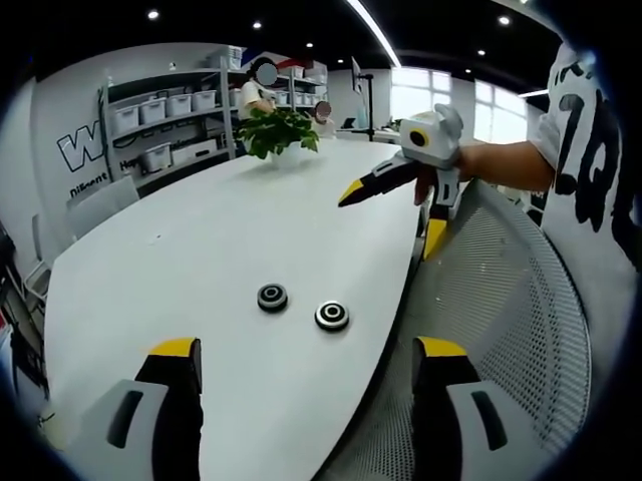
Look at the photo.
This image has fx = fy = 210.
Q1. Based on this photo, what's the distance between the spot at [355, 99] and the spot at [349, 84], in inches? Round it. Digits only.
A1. 17

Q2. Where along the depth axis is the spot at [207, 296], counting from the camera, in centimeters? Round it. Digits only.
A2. 30

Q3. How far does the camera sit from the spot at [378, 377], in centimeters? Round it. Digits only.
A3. 22

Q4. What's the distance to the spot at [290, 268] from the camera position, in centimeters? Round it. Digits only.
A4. 36

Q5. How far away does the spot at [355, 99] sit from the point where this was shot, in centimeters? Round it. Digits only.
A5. 409

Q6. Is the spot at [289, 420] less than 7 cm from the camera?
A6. No.

